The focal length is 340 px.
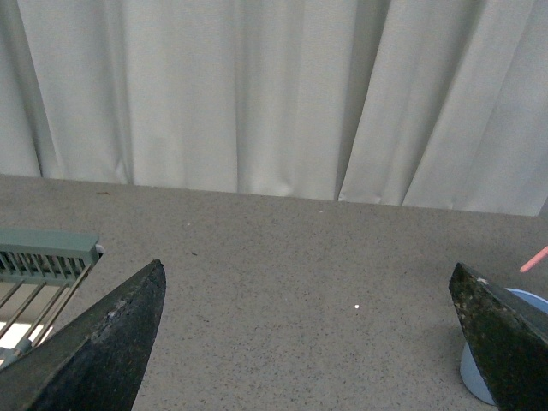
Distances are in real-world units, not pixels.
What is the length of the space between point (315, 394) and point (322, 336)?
0.235 feet

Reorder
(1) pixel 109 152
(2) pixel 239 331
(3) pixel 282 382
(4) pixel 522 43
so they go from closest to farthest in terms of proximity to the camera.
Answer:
(3) pixel 282 382
(2) pixel 239 331
(4) pixel 522 43
(1) pixel 109 152

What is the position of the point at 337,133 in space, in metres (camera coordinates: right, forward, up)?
(0.112, 0.592, 0.135)

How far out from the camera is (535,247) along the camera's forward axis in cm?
57.8

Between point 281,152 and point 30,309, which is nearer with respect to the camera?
point 30,309

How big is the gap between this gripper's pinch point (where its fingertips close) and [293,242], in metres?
0.45

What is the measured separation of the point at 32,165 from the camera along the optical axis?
2.177 feet

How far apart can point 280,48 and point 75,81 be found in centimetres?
34.5

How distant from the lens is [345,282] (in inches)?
19.01

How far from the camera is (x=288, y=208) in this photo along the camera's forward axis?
62.8 cm

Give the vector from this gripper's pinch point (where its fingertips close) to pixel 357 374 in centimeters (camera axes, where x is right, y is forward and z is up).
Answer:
(8.1, 26.8, -16.0)

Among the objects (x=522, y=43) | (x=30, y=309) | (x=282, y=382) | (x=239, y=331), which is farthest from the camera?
(x=522, y=43)

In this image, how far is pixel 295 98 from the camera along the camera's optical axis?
570 mm

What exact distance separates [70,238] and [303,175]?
0.40m

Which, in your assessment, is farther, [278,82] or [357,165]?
[357,165]

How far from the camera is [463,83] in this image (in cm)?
52.5

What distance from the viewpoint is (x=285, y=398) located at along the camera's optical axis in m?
0.34

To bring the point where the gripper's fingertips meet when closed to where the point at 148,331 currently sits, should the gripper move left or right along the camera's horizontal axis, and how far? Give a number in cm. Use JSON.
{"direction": "left", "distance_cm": 4.2}

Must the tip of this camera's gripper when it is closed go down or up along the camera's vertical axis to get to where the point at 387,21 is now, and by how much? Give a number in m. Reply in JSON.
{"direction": "up", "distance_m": 0.292}

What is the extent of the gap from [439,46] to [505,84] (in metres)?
0.12

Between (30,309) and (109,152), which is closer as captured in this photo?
(30,309)

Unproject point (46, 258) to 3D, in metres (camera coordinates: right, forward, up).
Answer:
(-0.324, 0.483, -0.068)

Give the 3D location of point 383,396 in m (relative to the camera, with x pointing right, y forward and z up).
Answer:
(0.114, 0.353, -0.193)

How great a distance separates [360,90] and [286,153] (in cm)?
16.6

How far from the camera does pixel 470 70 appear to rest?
20.27 inches

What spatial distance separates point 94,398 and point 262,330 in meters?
0.36

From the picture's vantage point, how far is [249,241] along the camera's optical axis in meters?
0.55
